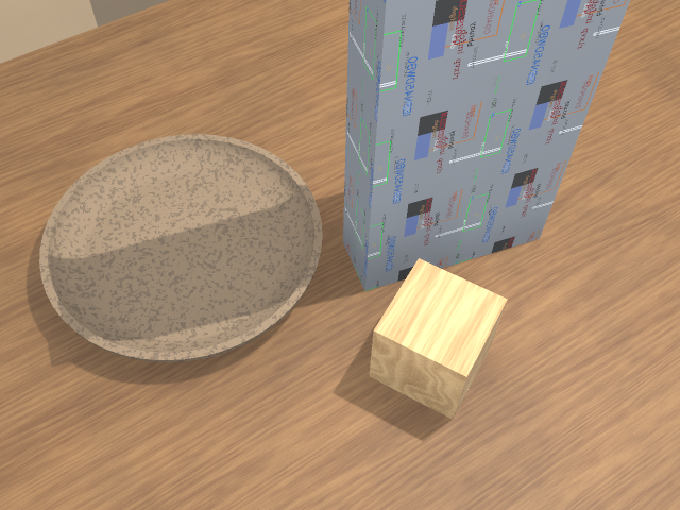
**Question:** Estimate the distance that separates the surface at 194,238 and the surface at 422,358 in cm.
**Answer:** 15 centimeters.

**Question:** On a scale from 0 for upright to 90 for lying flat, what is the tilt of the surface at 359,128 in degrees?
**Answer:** 0°.

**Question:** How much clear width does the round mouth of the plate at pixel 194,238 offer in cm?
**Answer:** 14 centimeters.

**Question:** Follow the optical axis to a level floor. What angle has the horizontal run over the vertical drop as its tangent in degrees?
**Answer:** 35°.

